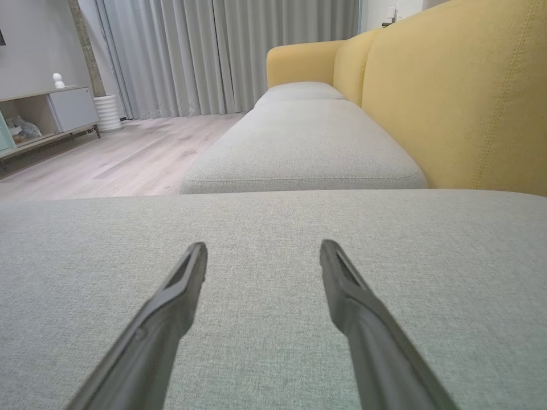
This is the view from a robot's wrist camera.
What's the camera depth reading for pixel column 521, row 104? No need to be exact. Use a full sentence.
Pixel column 521, row 104 is at a depth of 0.5 m.

Distance of pixel column 12, row 141 from the lens? No need to be exact. Use a full sentence.
The camera sees pixel column 12, row 141 at a depth of 1.9 m.

Which is nearer in depth, pixel column 255, row 23 or pixel column 289, row 234? Use a full sentence.
Between pixel column 255, row 23 and pixel column 289, row 234, the one closer to the camera is pixel column 289, row 234.

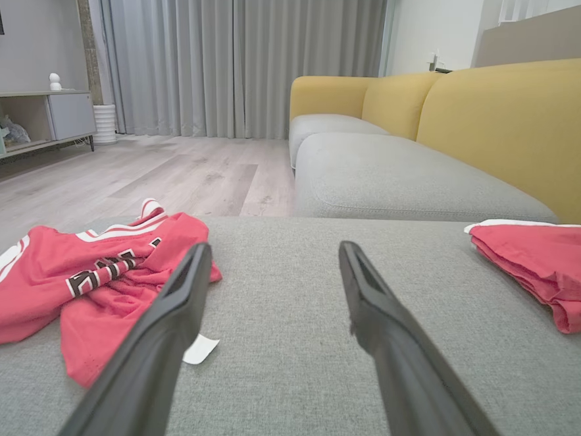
What's the camera depth reading for pixel column 318, row 273? No need to be exact. Use a full sentence.
Pixel column 318, row 273 is at a depth of 0.3 m.

Distance of pixel column 56, row 175 from the lens? No need to be exact. Use a full sentence.
The camera sees pixel column 56, row 175 at a depth of 2.0 m.

Which is nearer in depth, pixel column 66, row 282 or pixel column 131, row 45? Use a full sentence.
Between pixel column 66, row 282 and pixel column 131, row 45, the one closer to the camera is pixel column 66, row 282.

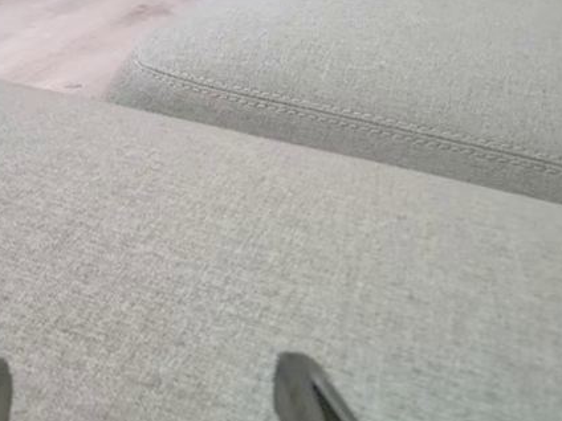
What's the camera depth reading for pixel column 86, row 381? No need to be exact. Use a full sentence.
Pixel column 86, row 381 is at a depth of 0.1 m.

Distance of pixel column 118, row 387 from the lens? No need to be exact. Use a full sentence.
The camera sees pixel column 118, row 387 at a depth of 0.1 m.

Which is nearer in depth, pixel column 357, row 201 or pixel column 374, row 276? Use a full sentence.
Between pixel column 357, row 201 and pixel column 374, row 276, the one closer to the camera is pixel column 374, row 276.

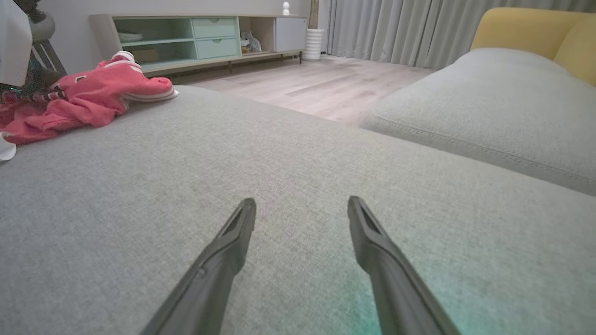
What's the camera depth reading for pixel column 71, row 137? No need to be exact. Use a full sentence.
Pixel column 71, row 137 is at a depth of 0.2 m.

Distance of pixel column 54, row 306 from the lens? No need to be exact. Use a full sentence.
The camera sees pixel column 54, row 306 at a depth of 0.1 m.

Which is nearer in depth, pixel column 274, row 219 or pixel column 91, row 97? Use a full sentence.
Between pixel column 274, row 219 and pixel column 91, row 97, the one closer to the camera is pixel column 274, row 219.

